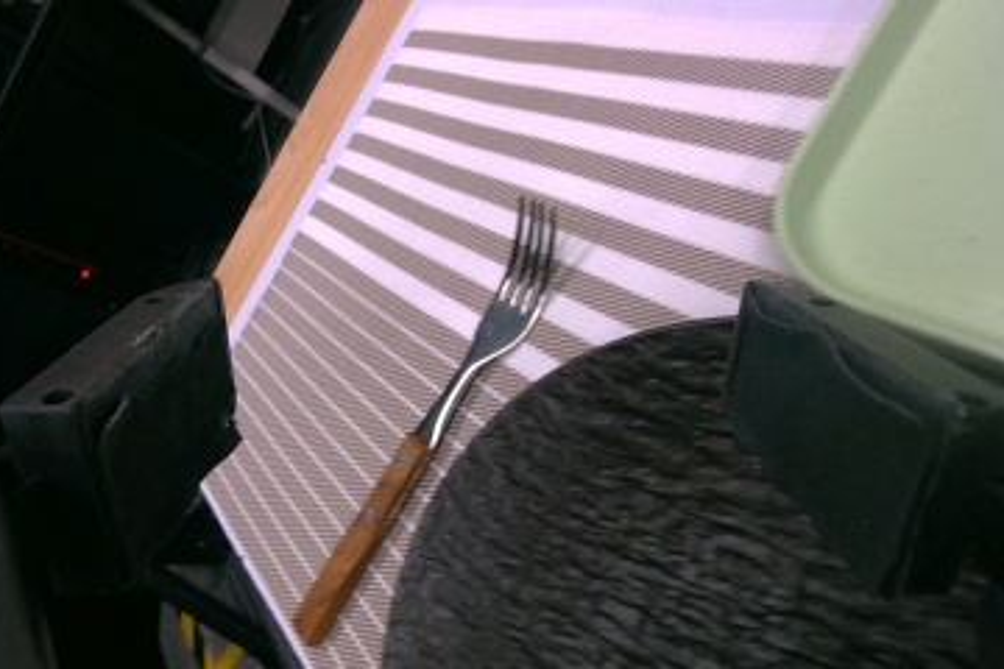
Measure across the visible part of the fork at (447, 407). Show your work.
True size ≈ 20.0 cm
Endpoints: (324, 637), (553, 212)
Apparent size = √((553 - 324)² + (637 - 212)²) = 483 px
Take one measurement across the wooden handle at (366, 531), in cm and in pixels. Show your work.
True size ≈ 9.7 cm
Endpoints: (302, 637), (422, 442)
Apparent size = √((422 - 302)² + (637 - 442)²) = 229 px
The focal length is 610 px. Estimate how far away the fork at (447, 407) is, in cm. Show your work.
Depth = focal length · true size / apparent size = 610 · 20.0 / 483 = 25.3 cm
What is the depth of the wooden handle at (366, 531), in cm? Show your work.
Depth = focal length · true size / apparent size = 610 · 9.7 / 229 = 25.8 cm
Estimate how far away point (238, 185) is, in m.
1.624
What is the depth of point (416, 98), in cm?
33.7
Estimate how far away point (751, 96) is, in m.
0.208
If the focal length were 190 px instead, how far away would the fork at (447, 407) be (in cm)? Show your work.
Depth = focal length · true size / apparent size = 190 · 20.0 / 483 = 7.9 cm
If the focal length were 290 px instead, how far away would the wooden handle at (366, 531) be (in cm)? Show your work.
Depth = focal length · true size / apparent size = 290 · 9.7 / 229 = 12.3 cm
